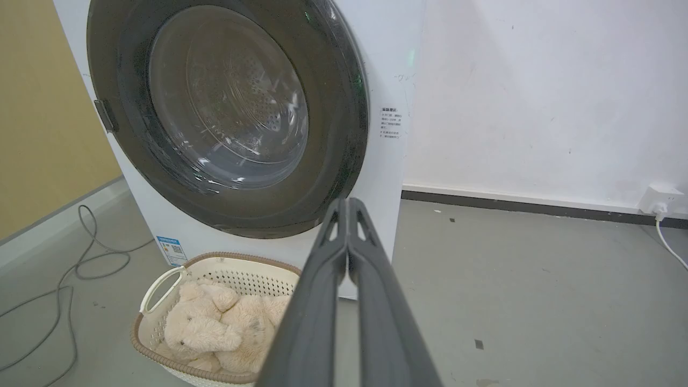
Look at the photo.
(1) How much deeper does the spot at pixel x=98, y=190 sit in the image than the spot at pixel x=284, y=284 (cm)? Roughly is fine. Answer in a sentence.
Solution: The range offset of the spot at pixel x=98, y=190 beyond the spot at pixel x=284, y=284 is 43 centimetres.
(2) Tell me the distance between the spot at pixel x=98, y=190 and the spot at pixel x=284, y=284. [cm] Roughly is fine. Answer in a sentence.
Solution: The real-world distance between the spot at pixel x=98, y=190 and the spot at pixel x=284, y=284 is approximately 96 centimetres.
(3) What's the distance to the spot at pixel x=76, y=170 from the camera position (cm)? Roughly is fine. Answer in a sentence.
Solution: From where the picture was taken, the spot at pixel x=76, y=170 is about 92 centimetres away.
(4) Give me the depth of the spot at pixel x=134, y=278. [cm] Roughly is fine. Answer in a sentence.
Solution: From the look of it, the spot at pixel x=134, y=278 is 74 centimetres from the camera.
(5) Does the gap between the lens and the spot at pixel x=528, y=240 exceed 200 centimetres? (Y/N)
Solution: N
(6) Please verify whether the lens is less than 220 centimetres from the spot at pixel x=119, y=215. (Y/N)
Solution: Y
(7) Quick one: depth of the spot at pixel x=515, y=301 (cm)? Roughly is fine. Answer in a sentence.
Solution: From the lens, the spot at pixel x=515, y=301 is about 66 centimetres away.
